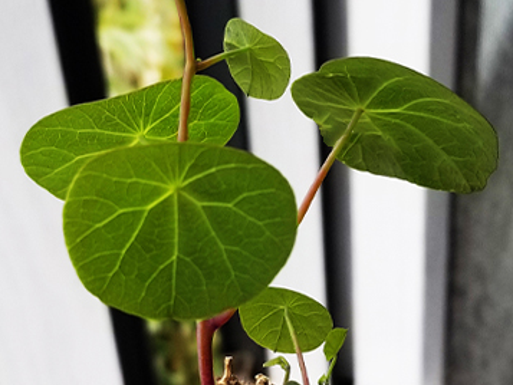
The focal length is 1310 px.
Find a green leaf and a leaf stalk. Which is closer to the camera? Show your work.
Green leaf: pixel (178, 229), depth: about 24.0 cm
Leaf stalk: pixel (325, 168), depth: about 27.2 cm
Comparison: 24.0 < 27.2
Closer to the camera: green leaf
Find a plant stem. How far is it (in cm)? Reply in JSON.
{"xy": [181, 5], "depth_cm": 25.6}
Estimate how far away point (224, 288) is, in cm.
24.1
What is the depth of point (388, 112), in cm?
26.9
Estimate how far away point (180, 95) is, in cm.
28.1
